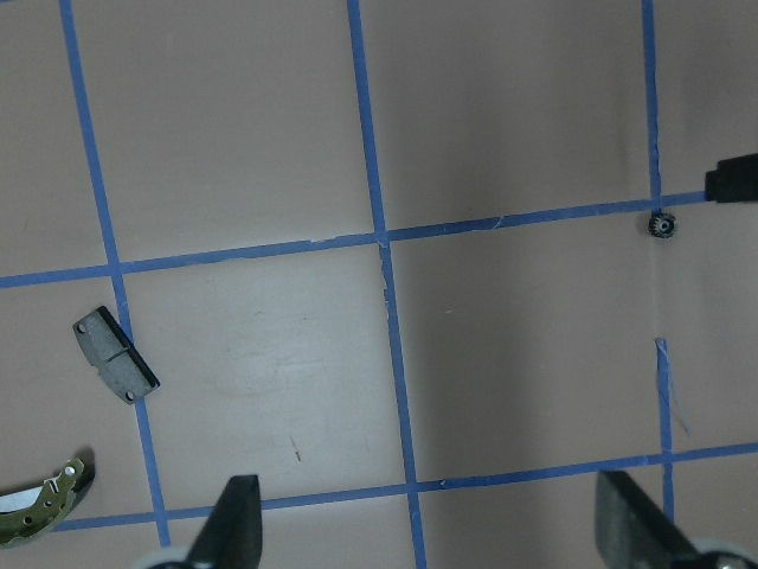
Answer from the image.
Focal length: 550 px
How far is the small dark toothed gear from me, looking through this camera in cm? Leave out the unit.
48.0

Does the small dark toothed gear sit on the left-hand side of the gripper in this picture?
No

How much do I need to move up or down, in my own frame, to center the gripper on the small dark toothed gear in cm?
up by 7.4

